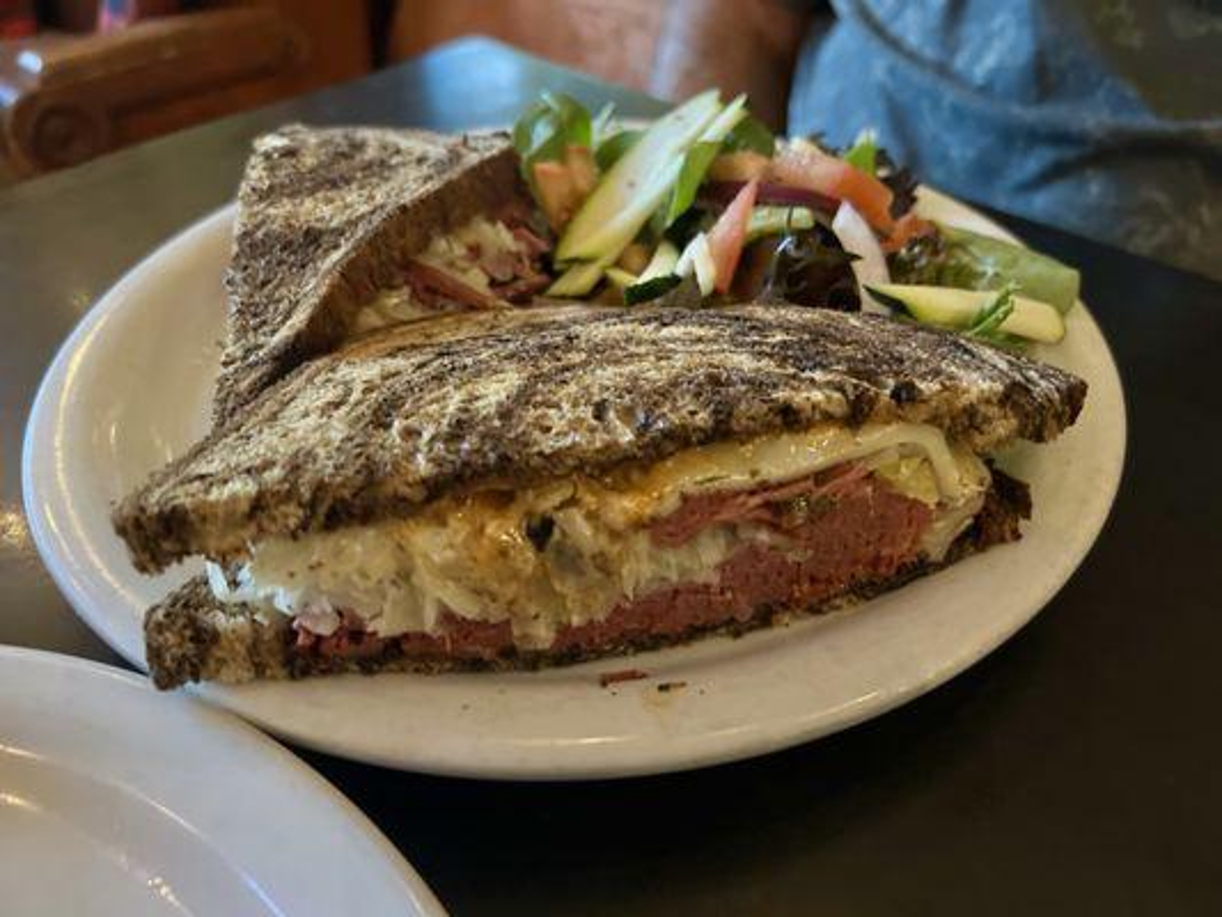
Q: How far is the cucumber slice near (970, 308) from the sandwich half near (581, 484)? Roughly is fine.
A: That's roughly 12 centimeters.
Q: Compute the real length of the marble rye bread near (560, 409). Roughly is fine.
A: 17 centimeters, roughly.
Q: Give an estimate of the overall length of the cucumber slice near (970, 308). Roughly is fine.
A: 4 centimeters.
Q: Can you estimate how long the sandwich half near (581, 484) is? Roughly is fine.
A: Maybe 16 centimeters.
